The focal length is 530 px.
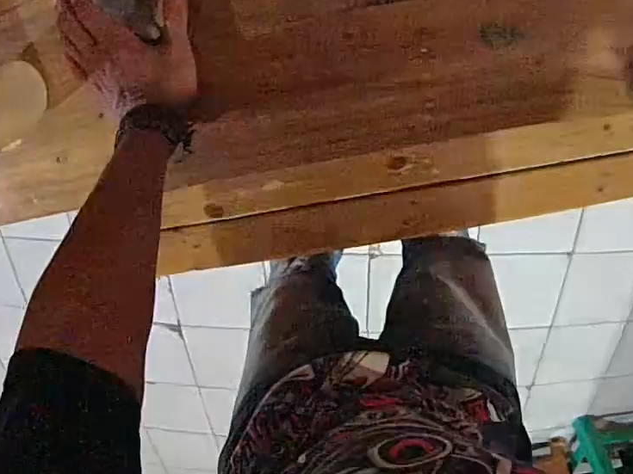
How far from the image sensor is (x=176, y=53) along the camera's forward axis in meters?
0.46

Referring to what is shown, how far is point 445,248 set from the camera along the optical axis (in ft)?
2.97

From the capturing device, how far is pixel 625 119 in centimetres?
69.6

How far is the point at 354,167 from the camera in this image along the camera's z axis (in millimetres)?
790

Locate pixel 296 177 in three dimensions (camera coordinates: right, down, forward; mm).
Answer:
(-30, -89, 795)

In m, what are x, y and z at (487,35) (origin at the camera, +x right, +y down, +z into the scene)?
(0.155, -0.186, 0.444)

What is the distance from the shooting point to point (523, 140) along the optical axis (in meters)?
0.74

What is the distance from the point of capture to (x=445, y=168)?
0.78 metres

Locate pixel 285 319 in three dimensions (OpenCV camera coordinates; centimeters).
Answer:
(-4.9, 12.5, 80.0)

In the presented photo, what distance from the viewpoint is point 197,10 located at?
1.457ft

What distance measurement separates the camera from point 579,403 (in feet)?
6.08

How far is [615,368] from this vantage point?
1714mm
